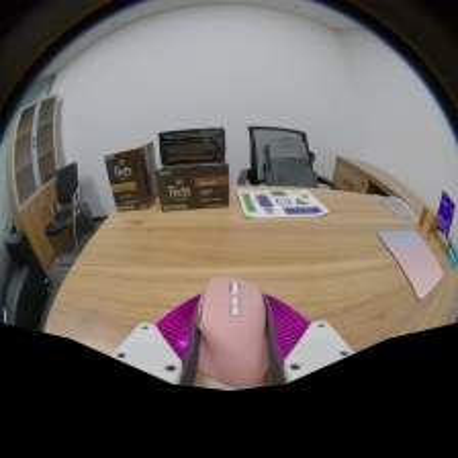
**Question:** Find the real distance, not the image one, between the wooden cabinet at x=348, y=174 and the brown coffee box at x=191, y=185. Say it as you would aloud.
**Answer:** one hundred eighteen centimetres

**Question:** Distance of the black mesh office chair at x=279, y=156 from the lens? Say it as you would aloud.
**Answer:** ninety-seven centimetres

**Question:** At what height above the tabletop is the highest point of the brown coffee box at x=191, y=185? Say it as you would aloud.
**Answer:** nine centimetres

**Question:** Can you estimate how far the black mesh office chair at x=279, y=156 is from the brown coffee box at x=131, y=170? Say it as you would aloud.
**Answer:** eighty-seven centimetres

